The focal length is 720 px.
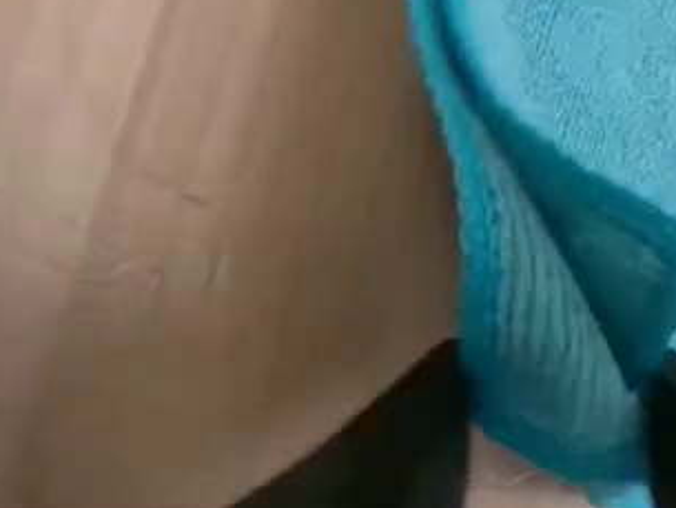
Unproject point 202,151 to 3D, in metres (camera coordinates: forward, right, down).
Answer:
(0.105, -0.018, -0.014)

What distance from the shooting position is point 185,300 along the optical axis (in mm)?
104

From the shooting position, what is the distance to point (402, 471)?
70 millimetres

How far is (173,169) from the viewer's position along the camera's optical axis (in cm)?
10.3

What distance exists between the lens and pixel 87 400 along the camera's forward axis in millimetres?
98

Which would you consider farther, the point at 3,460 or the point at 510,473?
the point at 510,473

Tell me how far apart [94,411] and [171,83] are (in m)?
0.044

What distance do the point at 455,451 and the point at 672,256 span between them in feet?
0.131

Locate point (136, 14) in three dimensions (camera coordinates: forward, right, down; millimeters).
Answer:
(100, -25, -31)

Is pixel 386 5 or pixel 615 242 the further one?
pixel 386 5

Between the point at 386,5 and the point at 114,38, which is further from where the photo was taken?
the point at 386,5

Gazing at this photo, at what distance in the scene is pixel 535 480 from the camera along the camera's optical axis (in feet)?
0.462

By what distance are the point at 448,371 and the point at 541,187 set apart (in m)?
0.031

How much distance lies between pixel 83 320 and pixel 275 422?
0.102 ft

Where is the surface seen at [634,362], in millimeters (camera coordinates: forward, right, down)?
(91, 40, 15)

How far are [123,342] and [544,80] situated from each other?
0.081 metres

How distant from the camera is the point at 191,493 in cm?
10.5

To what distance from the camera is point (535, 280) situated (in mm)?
93

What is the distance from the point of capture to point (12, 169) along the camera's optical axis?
9.3 centimetres

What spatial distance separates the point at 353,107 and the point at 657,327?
0.058 meters

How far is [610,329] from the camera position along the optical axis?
0.094m
